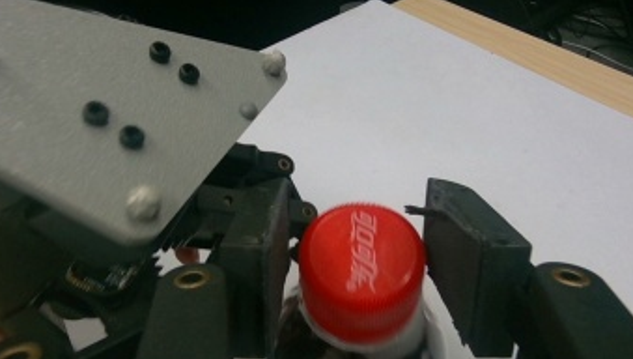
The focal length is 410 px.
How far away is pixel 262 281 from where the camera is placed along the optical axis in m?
0.09

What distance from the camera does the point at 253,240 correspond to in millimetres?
88

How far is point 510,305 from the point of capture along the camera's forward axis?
0.09m

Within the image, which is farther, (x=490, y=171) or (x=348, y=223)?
(x=490, y=171)

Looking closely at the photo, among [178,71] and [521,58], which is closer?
[178,71]

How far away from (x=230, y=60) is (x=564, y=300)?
78 millimetres

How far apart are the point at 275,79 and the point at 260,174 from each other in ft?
0.25

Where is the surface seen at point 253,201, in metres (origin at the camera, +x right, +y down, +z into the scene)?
(-0.017, 0.006, 0.109)

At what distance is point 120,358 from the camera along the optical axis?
0.08 meters

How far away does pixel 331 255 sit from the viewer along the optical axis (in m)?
0.09

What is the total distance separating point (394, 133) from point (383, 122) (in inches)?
0.74

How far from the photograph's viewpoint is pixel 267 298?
8.8 cm

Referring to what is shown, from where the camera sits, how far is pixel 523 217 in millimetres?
312

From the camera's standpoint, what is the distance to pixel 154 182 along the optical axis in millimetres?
64

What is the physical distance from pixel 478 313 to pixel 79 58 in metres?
0.09

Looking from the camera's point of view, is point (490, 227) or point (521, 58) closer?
point (490, 227)

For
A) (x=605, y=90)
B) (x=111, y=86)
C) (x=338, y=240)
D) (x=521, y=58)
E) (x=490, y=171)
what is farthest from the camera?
(x=521, y=58)

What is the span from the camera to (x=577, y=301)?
2.86 inches

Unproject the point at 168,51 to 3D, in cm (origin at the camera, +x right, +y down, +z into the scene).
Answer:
(-2.7, -2.3, 7.4)

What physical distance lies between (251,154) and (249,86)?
2.92 inches

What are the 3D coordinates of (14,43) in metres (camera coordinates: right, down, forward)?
(-0.046, -0.021, 0.062)

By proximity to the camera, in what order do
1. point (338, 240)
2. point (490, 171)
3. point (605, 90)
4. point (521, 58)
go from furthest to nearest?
point (521, 58), point (605, 90), point (490, 171), point (338, 240)

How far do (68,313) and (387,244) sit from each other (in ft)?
0.23
